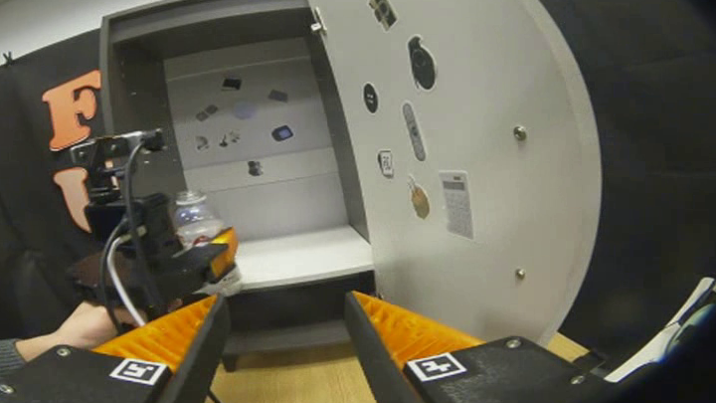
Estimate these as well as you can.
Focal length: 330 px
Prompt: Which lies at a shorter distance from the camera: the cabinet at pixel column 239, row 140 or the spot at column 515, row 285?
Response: The spot at column 515, row 285 is nearer.

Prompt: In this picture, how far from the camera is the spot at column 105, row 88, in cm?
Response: Close to 32.7 cm.

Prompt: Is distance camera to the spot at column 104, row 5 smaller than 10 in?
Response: No.

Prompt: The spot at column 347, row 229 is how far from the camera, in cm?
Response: Its depth is about 78.4 cm.

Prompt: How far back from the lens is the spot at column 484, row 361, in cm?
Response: I'd say 8.1 cm.

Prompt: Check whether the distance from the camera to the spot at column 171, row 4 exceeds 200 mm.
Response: Yes.

